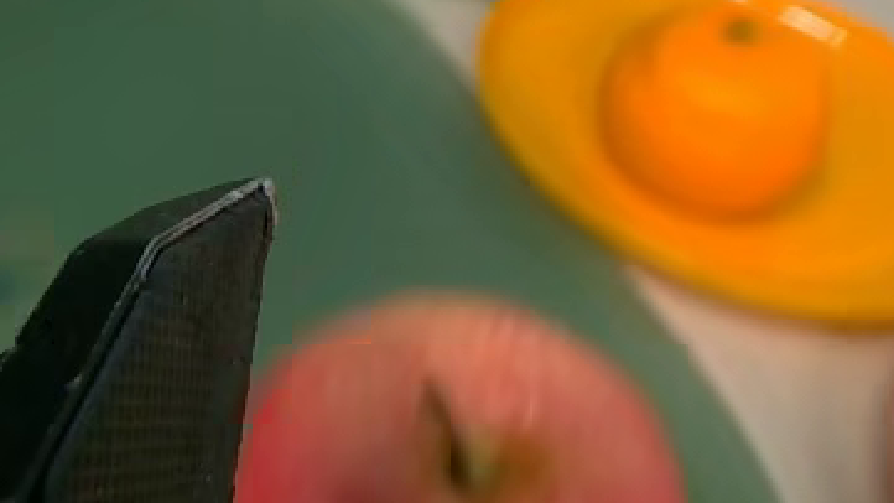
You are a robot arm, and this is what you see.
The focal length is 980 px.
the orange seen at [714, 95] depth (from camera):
31.0 cm.
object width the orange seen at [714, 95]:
7.4 cm.
